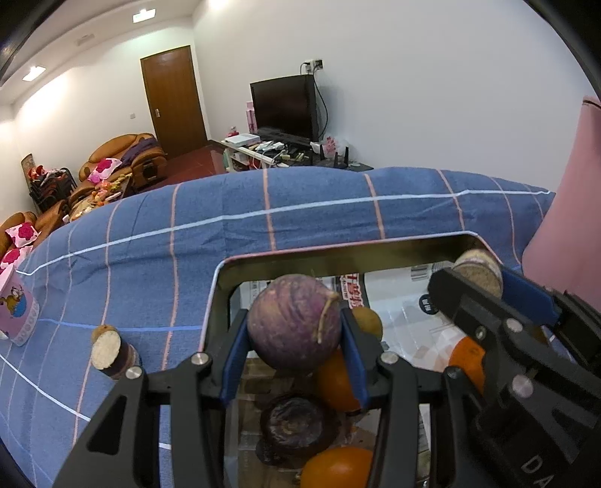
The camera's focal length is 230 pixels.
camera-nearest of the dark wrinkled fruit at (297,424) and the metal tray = The dark wrinkled fruit
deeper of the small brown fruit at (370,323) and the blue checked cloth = The blue checked cloth
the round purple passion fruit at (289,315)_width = 4.2 centimetres
